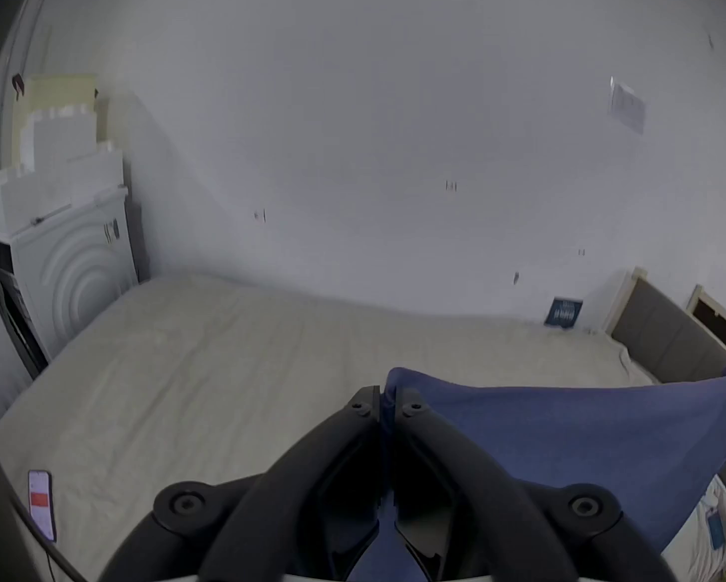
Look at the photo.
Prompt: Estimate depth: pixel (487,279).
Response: 992 millimeters

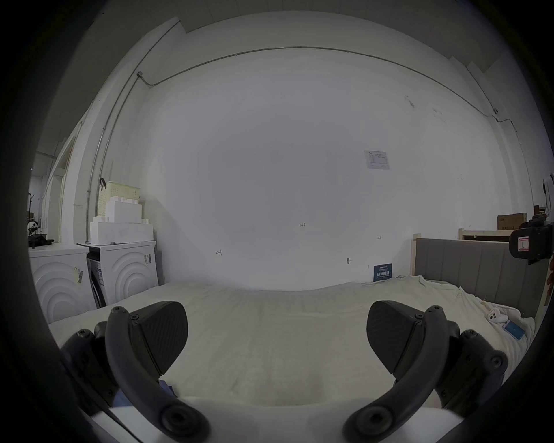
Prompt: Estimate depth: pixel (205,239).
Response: 1220 millimeters

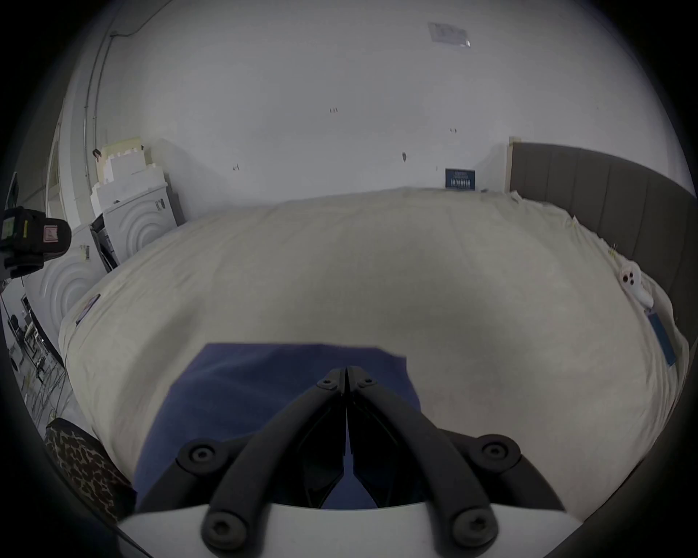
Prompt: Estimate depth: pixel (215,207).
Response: 1172 millimeters

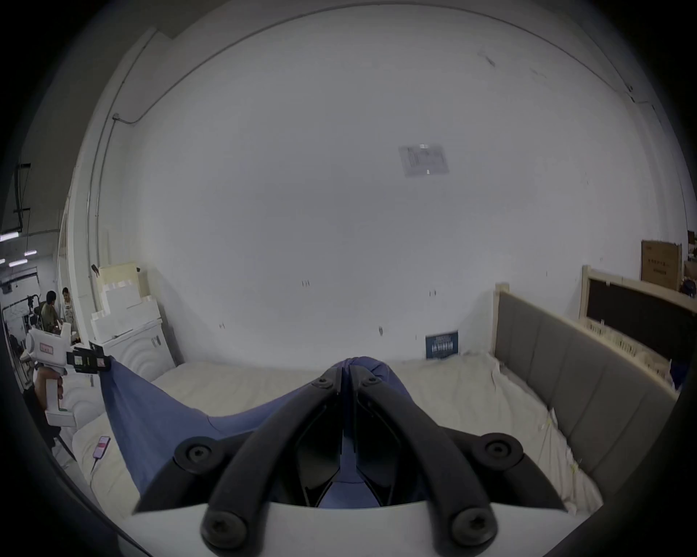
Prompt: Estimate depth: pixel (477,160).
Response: 792 millimeters

